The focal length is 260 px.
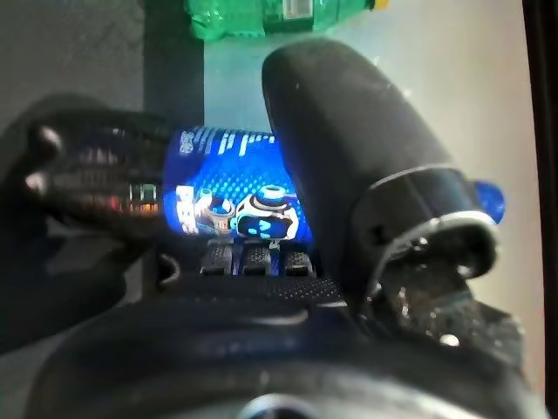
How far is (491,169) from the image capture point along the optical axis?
29.9 cm

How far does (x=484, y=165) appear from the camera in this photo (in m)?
0.300

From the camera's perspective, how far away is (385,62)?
0.995 feet

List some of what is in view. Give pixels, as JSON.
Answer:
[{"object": "blue label", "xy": [222, 197]}]
